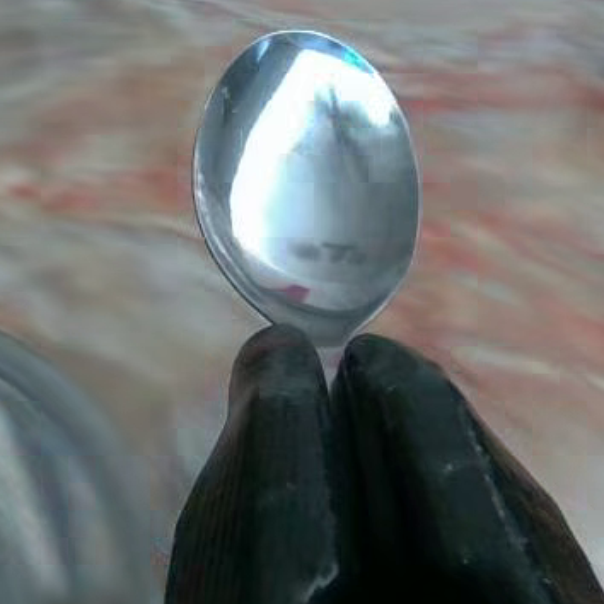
Input: Do you know how wide the spoon near [307, 181] is in cm? Digits only.
Output: 4.8
Input: Depth estimate for the spoon near [307, 181], please. Give it in cm. Digits only.
Output: 12.3
